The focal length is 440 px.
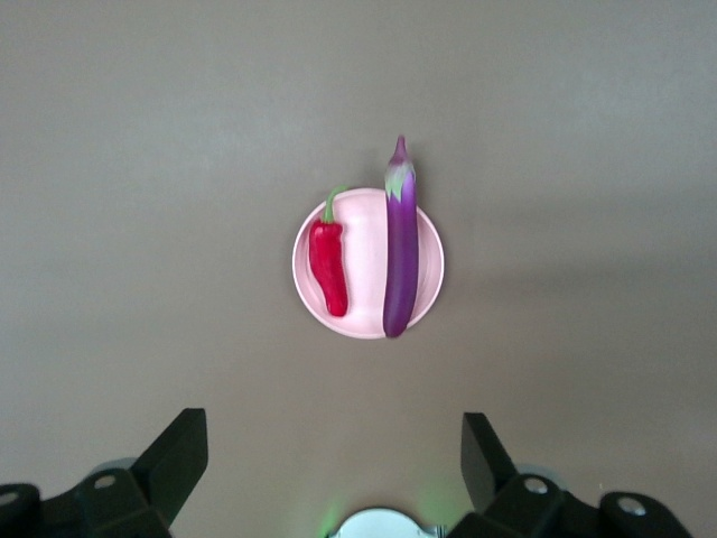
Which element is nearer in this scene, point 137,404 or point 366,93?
point 366,93

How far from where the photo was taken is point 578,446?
0.640m

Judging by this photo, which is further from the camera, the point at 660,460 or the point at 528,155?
the point at 660,460

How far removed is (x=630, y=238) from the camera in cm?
56.5

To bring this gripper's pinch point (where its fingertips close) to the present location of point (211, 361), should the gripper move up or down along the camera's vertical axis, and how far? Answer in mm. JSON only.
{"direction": "down", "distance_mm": 68}

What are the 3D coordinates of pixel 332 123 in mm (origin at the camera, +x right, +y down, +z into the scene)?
(-38, -191, 554)

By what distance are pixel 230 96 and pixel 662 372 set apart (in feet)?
2.286

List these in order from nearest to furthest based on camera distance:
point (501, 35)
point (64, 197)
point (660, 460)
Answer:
point (501, 35), point (64, 197), point (660, 460)

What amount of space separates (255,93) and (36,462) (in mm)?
685

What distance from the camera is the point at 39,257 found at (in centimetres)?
61.9

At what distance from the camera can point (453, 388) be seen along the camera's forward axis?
0.631 m

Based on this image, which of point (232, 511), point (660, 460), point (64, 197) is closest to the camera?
point (64, 197)

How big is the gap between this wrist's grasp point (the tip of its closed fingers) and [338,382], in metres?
0.486

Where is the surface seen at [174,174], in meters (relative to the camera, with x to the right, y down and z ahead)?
(-0.252, -0.134, 0.580)

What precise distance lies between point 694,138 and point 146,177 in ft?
2.311

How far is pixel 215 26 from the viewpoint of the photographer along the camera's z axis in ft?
1.751

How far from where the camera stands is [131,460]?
690 mm

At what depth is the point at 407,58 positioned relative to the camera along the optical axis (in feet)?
1.739

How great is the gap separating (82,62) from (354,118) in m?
0.358

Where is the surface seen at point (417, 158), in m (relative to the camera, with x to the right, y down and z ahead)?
(0.071, -0.148, 0.558)

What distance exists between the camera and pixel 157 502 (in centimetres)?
11.9

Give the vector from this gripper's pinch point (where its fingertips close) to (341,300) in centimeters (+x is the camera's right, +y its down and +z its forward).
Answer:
(-1.7, -2.6, 41.2)

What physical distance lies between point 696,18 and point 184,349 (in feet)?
2.559

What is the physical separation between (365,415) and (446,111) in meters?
0.440

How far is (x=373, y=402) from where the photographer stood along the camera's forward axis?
64.4 cm

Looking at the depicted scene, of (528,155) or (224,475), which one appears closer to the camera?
(528,155)

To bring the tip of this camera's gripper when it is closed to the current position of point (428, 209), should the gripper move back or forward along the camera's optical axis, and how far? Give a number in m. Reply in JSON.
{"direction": "forward", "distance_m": 0.408}
